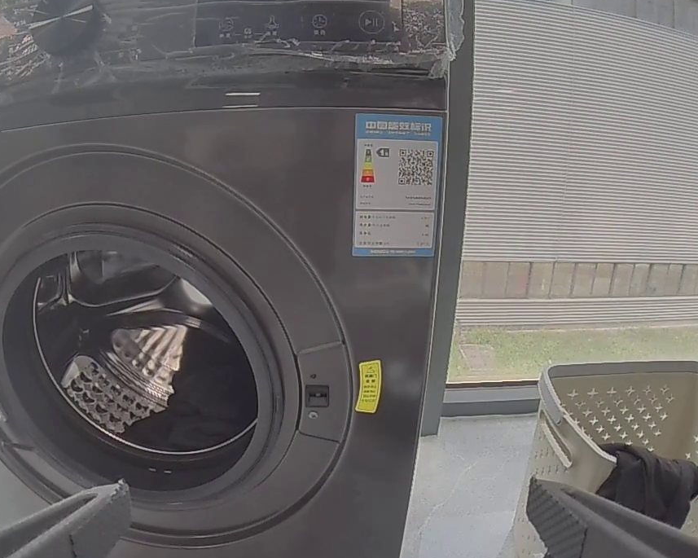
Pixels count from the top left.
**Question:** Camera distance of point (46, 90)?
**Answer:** The z-distance from the camera to point (46, 90) is 10.7 inches.

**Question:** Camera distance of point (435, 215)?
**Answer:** The z-distance from the camera to point (435, 215) is 12.9 inches.

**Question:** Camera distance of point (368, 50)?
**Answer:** The z-distance from the camera to point (368, 50) is 10.9 inches.

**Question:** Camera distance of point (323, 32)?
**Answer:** The z-distance from the camera to point (323, 32) is 10.8 inches.

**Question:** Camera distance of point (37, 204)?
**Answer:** The z-distance from the camera to point (37, 204) is 12.4 inches.

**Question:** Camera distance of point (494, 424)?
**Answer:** The z-distance from the camera to point (494, 424) is 42.2 inches.

